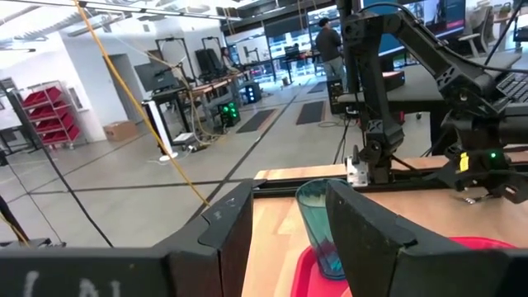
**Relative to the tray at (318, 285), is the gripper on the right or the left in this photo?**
left

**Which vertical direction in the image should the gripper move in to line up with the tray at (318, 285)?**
down

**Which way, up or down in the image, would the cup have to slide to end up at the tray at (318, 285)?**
down

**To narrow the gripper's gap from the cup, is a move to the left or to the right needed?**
right

